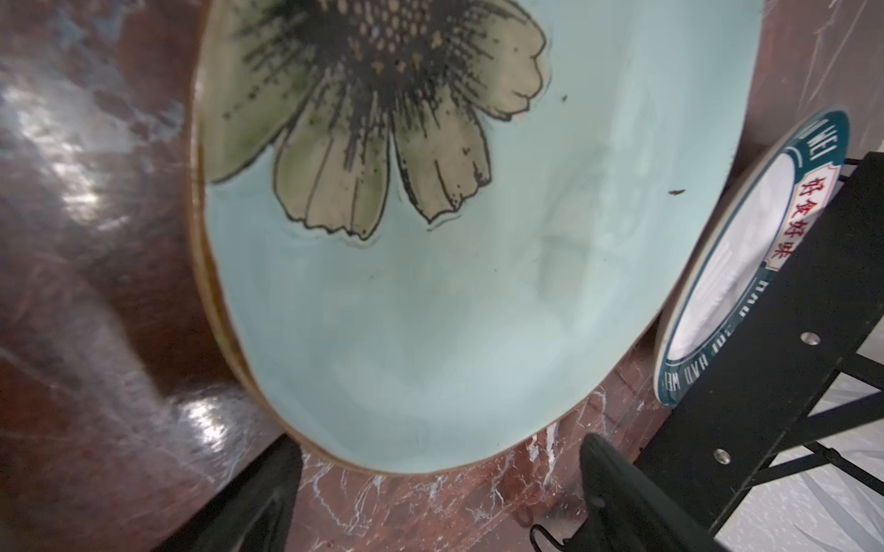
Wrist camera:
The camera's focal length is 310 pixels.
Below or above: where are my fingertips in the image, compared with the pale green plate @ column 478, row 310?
Below.

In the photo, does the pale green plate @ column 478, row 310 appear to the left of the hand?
No.

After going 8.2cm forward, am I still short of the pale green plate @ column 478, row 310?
No.

